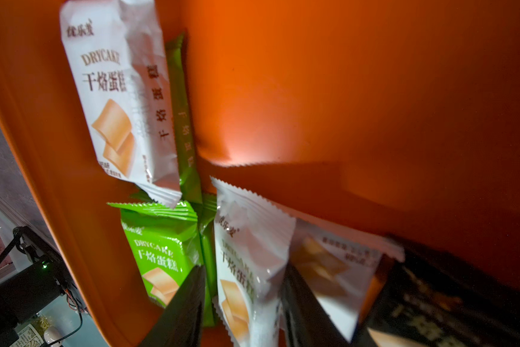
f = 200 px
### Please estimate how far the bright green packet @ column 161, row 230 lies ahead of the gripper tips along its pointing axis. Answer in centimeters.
1.7 centimeters.

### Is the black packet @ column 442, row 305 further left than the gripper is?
No.

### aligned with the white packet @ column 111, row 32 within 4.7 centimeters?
No.

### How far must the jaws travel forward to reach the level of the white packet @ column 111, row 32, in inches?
0.9 inches.

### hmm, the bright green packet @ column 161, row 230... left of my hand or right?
Left.

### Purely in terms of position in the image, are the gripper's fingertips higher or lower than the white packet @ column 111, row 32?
Lower.

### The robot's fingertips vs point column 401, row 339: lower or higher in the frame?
Higher.

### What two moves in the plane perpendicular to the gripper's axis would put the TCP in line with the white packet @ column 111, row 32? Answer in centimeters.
Left 4.8 centimeters / up 9.5 centimeters.

